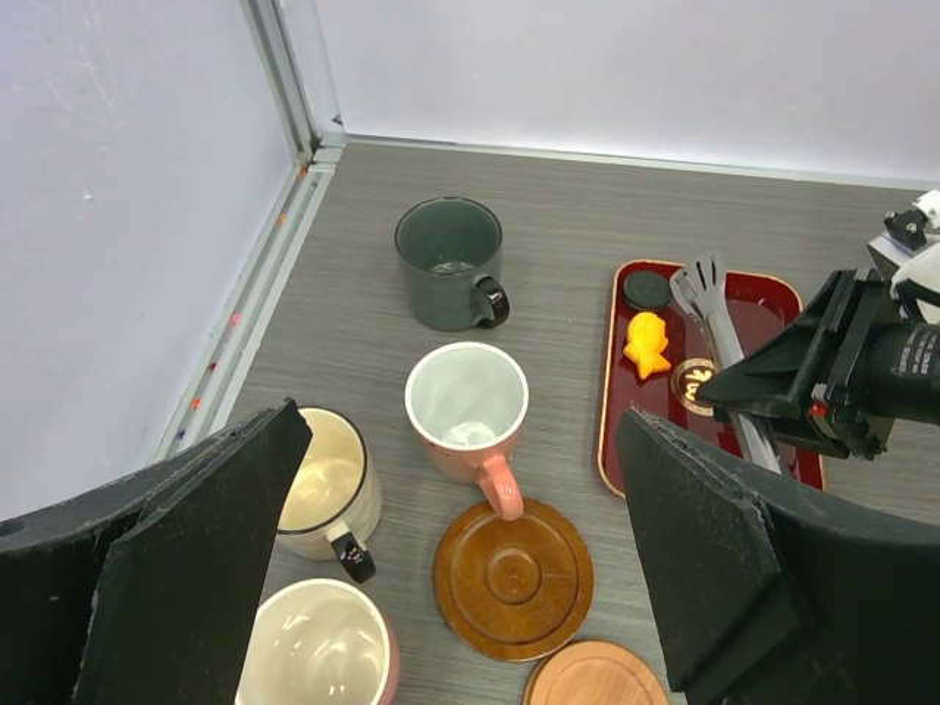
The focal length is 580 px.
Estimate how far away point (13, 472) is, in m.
0.376
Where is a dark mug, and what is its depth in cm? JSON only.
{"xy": [448, 238], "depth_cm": 52.9}
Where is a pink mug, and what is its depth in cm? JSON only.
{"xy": [464, 389], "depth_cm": 43.4}
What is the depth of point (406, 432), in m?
0.477
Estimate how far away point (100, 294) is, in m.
0.431
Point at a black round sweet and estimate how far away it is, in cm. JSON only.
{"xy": [648, 293], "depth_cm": 53.1}
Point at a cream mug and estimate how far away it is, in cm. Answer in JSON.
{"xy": [334, 525], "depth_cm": 35.6}
